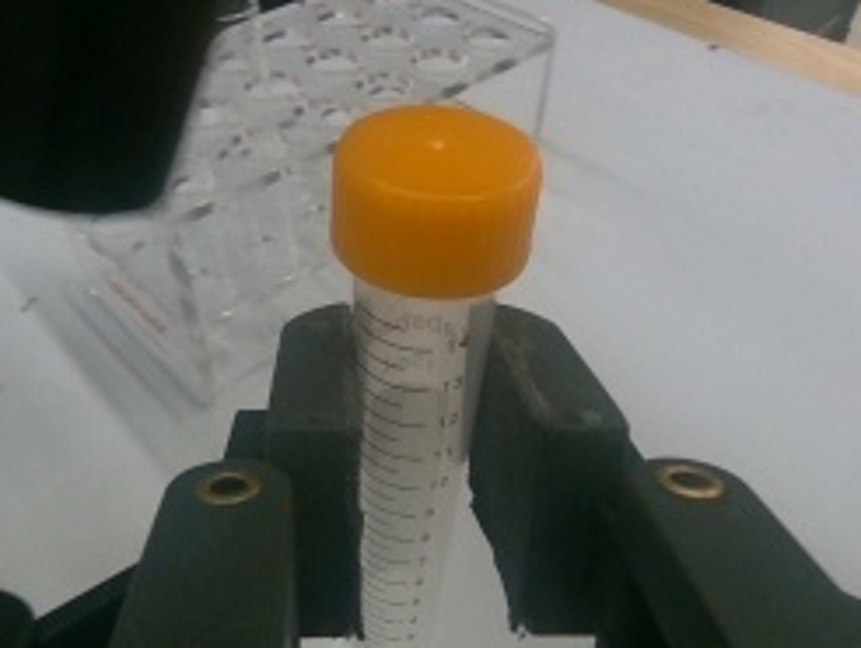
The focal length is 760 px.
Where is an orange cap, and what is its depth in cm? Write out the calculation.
Location: (435, 162)
Edges: (334, 201), (533, 201)
Size in pixels = 533 − 334 = 199 px
True size ≈ 1.8 cm
Distance = focal length × true size / size in pixels = 760 × 1.8 / 199 = 6.9 cm
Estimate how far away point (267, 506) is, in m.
0.070
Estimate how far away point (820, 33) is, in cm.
163.9
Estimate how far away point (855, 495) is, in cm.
21.0
